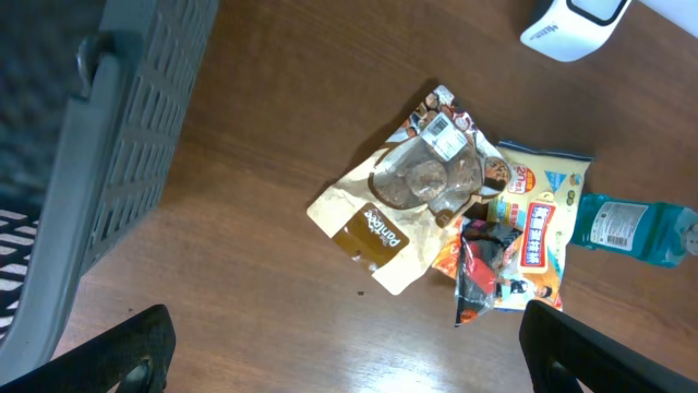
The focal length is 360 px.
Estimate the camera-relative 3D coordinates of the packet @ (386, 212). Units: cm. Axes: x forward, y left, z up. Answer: (41.8, -4.2, -1.8)
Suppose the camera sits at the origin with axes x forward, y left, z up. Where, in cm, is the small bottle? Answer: (40.8, -34.6, -3.9)
